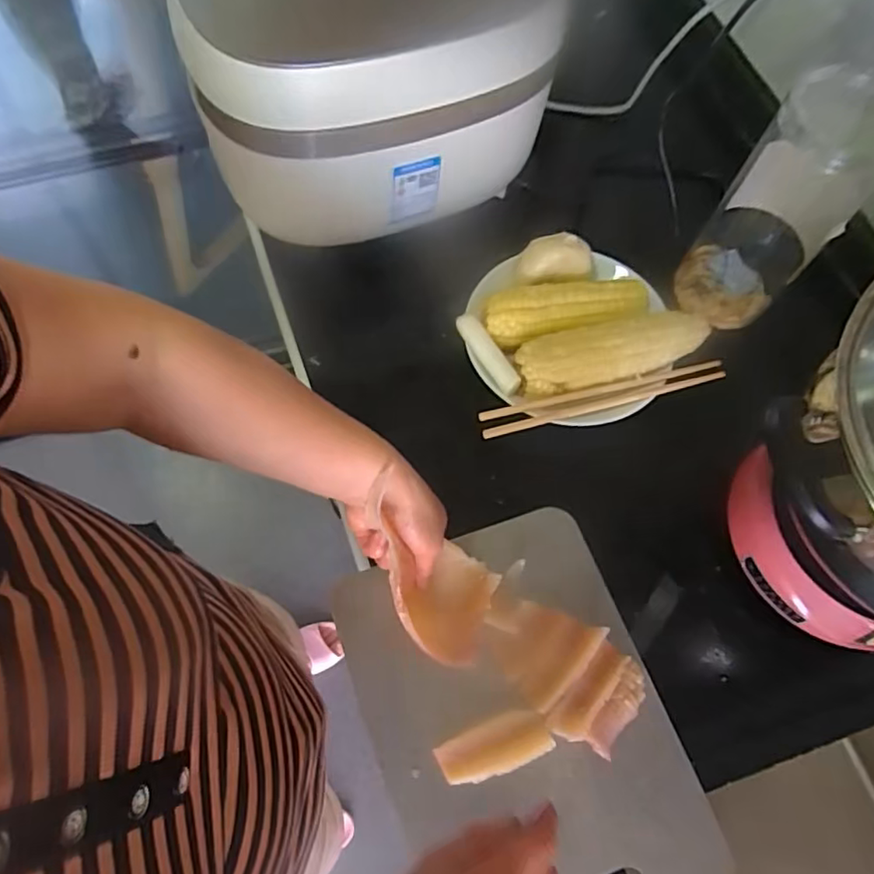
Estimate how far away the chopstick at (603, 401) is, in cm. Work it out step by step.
Endpoints: (481, 424), (726, 374)
True size: about 22.5 cm
Apparent size = sqrt((726 - 481)^2 + (424 - 374)^2) = 250 px
Focal length: about 600 px
Distance from the camera = focal length * true size / apparent size = 600 * 22.5 / 250 = 54.0 cm
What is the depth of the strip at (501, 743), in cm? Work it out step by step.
Endpoints: (442, 773), (546, 723)
True size: about 9.2 cm
Apparent size = sqrt((546 - 442)^2 + (773 - 723)^2) = 115 px
Distance from the camera = focal length * true size / apparent size = 600 * 9.2 / 115 = 48.0 cm
